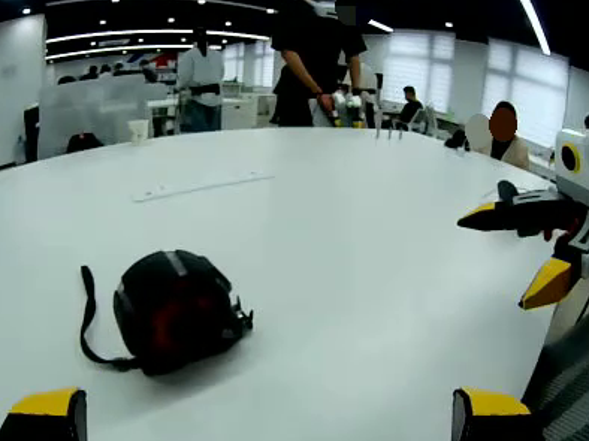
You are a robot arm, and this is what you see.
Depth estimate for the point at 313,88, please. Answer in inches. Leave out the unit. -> 62
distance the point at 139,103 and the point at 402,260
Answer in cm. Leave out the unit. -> 110
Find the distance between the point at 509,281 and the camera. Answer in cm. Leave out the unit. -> 38
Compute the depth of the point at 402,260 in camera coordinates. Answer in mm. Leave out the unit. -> 408
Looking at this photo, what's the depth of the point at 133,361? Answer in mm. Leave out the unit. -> 207
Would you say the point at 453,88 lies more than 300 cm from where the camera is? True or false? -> true
